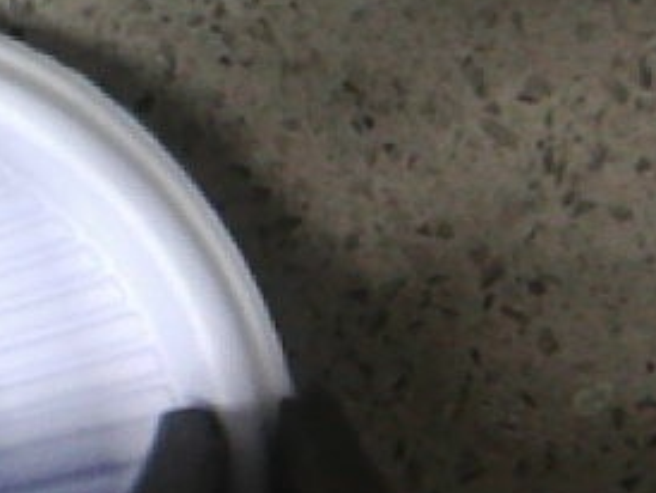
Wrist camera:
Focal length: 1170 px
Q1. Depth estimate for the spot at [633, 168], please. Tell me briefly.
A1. I'd say 0.147 metres.

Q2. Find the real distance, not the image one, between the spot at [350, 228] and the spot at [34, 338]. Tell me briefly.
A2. About 0.041 metres.

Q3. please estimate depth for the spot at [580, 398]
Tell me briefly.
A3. Maybe 0.146 metres.

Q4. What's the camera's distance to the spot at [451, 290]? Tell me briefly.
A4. Depth: 0.147 metres.

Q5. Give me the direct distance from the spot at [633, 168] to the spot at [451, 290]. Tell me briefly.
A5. That's roughly 0.027 metres.

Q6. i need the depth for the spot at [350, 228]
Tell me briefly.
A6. 0.148 metres, roughly.

